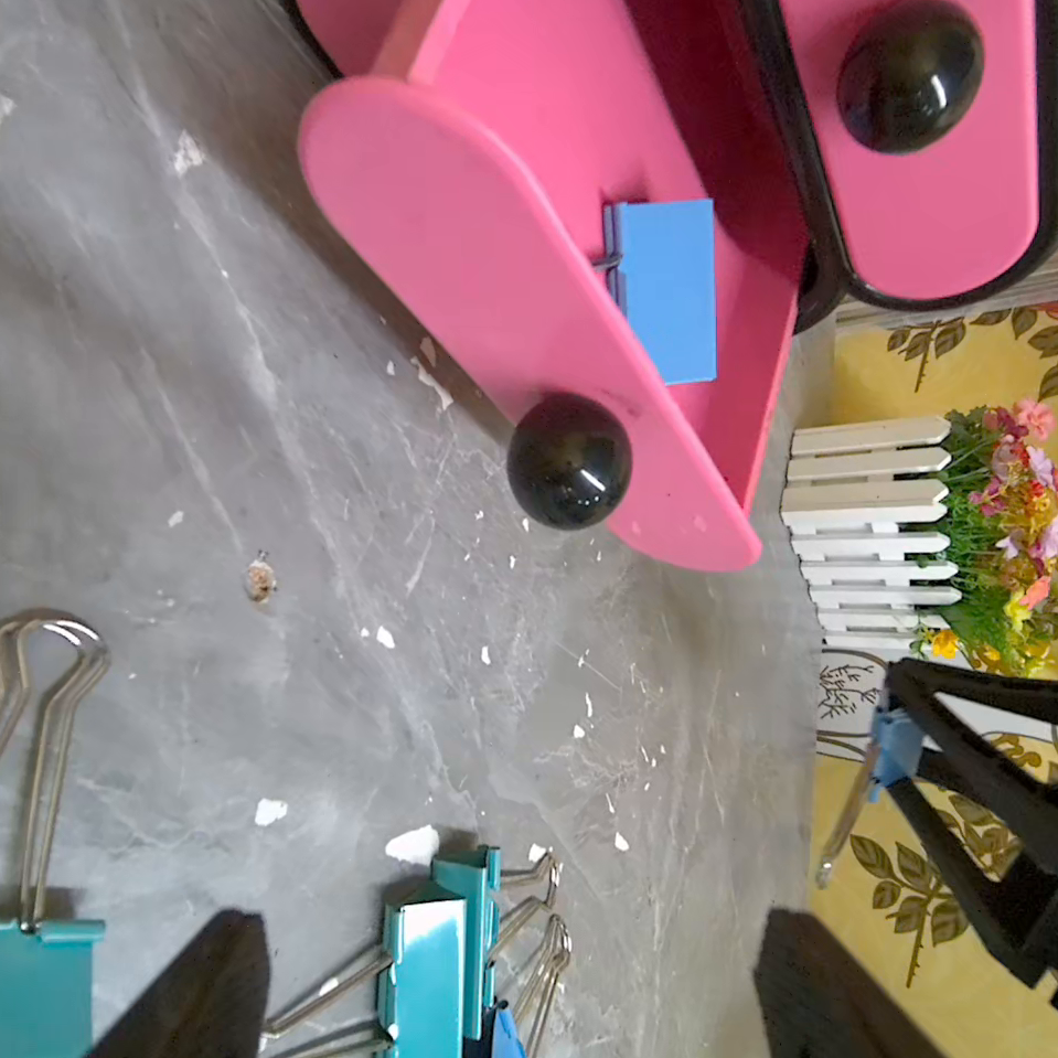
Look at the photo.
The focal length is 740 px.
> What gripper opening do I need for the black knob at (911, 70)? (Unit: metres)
about 0.030 metres
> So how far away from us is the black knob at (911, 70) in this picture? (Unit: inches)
about 6.6 inches
